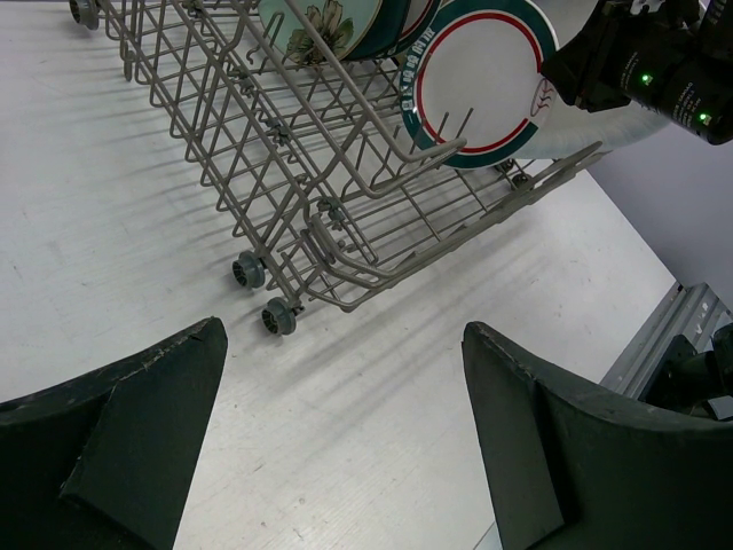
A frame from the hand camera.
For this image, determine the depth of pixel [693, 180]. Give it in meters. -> 0.784 meters
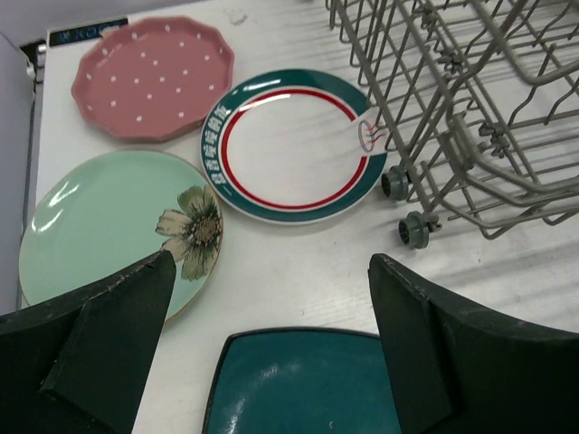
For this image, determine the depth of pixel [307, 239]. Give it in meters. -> 0.356 meters
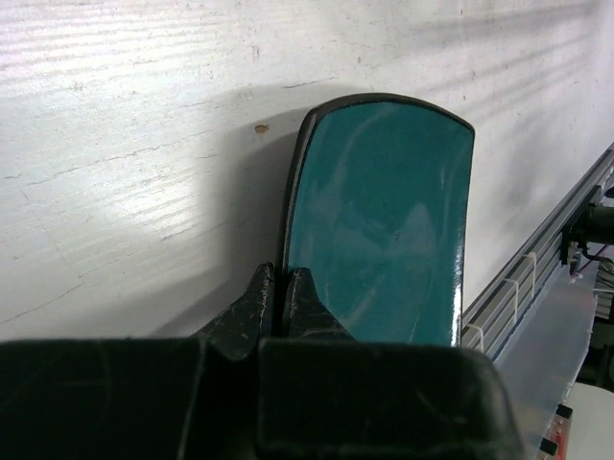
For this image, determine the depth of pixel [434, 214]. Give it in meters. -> 0.231 meters
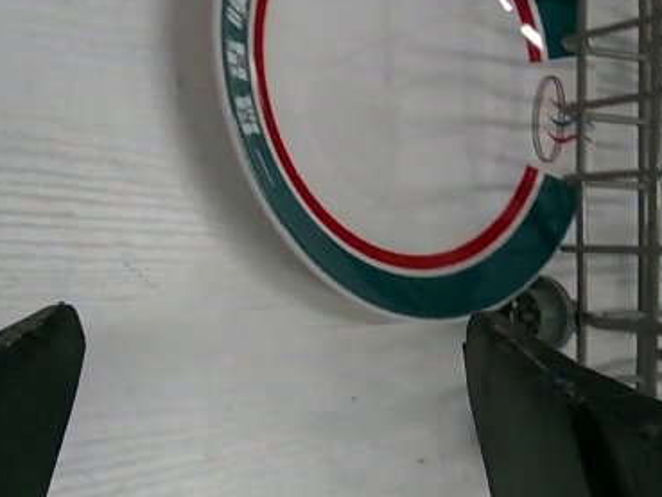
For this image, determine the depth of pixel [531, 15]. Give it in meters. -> 0.330 meters
